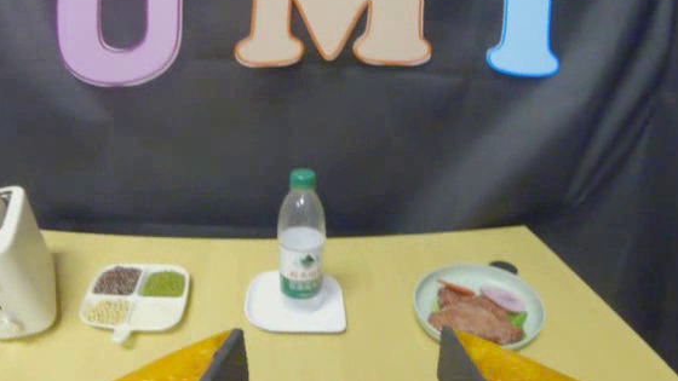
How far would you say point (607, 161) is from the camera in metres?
0.78

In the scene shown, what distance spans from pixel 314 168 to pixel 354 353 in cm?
40.7

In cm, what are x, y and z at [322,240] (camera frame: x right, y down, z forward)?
(-2.1, 7.2, 50.0)

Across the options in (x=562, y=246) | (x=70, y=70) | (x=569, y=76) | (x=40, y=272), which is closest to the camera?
(x=40, y=272)

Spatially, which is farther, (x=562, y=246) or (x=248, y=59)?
(x=562, y=246)

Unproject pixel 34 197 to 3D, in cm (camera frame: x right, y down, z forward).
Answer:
(-67.9, 2.3, 69.4)

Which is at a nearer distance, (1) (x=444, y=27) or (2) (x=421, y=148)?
(1) (x=444, y=27)

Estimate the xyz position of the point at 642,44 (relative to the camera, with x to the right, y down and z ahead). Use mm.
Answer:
(706, -390, 664)

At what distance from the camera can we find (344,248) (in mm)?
690

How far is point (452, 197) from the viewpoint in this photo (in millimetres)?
791

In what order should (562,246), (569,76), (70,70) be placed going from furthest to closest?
(562,246) > (569,76) > (70,70)

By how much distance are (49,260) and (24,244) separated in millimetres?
117

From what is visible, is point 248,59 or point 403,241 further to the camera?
point 403,241

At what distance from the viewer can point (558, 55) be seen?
0.68m

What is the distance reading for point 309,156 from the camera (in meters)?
0.73

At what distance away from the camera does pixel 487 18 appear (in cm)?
64.9

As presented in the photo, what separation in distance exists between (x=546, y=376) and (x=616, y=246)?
0.99m

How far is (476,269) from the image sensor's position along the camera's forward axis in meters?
0.60

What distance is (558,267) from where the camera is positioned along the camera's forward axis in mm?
636

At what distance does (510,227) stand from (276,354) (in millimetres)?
566

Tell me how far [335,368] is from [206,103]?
1.767 feet

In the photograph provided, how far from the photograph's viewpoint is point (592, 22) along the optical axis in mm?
649

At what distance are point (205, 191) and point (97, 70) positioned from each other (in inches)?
13.61
